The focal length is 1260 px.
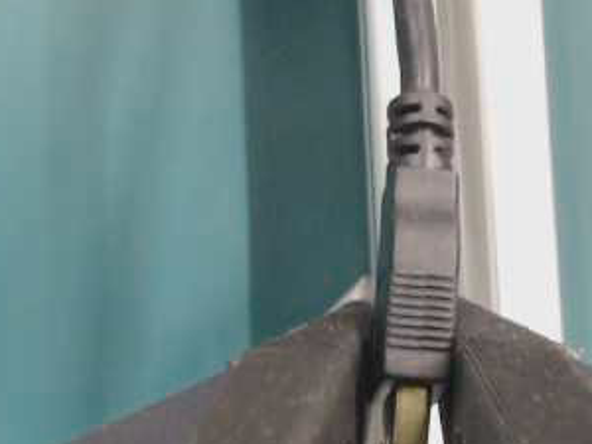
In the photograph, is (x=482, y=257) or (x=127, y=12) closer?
(x=482, y=257)

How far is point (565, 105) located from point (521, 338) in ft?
0.37

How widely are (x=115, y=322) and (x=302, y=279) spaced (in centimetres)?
3.4

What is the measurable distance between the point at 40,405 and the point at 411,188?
10.3 centimetres

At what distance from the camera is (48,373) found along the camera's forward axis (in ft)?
0.73

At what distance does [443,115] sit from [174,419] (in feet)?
0.22

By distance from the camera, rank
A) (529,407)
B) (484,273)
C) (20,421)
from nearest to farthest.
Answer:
(529,407)
(484,273)
(20,421)

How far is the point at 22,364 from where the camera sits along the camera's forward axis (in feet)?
0.74

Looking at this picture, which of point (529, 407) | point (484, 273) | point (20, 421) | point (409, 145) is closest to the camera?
point (529, 407)

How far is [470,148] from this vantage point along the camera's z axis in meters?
0.21

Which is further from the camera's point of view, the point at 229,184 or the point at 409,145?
the point at 229,184

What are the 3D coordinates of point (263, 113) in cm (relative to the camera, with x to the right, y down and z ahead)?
(-0.6, -2.0, 23.2)

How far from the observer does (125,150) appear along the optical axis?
230 millimetres

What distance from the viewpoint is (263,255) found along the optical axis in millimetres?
228

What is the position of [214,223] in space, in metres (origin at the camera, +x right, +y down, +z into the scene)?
(-0.015, 0.000, 0.229)

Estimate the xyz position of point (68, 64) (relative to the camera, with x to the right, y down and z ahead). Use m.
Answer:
(-0.041, -0.029, 0.232)

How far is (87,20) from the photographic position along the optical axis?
23.4cm

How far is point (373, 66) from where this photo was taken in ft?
0.70

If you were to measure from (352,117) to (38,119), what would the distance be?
0.06 m

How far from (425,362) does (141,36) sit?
118 mm

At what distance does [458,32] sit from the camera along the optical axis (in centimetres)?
20.9

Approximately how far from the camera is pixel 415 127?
0.15m

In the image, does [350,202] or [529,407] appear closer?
[529,407]
